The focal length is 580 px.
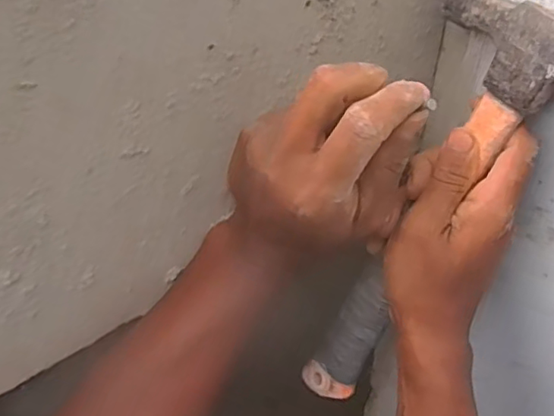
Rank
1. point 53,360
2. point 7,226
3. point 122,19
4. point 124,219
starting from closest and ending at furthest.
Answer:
1. point 122,19
2. point 7,226
3. point 124,219
4. point 53,360

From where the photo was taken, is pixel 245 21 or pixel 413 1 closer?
pixel 245 21

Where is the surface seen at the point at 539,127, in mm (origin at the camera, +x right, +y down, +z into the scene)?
(156, -48, 324)

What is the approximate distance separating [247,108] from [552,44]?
0.157m

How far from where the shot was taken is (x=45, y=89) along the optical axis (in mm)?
230

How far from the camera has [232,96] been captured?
288 mm

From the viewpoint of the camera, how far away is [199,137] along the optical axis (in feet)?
0.955

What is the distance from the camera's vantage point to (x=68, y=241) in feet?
0.926

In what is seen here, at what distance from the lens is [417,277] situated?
30.8 centimetres

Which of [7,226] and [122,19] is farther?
[7,226]

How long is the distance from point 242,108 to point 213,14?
57 millimetres

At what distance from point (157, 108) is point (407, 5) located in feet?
0.516

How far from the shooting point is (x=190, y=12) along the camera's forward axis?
0.245 meters

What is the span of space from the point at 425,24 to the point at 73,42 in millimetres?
212

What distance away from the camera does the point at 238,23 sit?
0.864 ft

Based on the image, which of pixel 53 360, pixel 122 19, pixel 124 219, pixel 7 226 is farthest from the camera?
pixel 53 360

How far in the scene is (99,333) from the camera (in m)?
0.341

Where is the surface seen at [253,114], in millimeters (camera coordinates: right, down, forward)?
(-12, -50, 303)

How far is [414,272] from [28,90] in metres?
0.203

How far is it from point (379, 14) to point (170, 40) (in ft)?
0.412

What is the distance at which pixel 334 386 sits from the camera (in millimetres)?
408

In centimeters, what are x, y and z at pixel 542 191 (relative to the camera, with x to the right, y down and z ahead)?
(16.7, -1.0, 34.5)
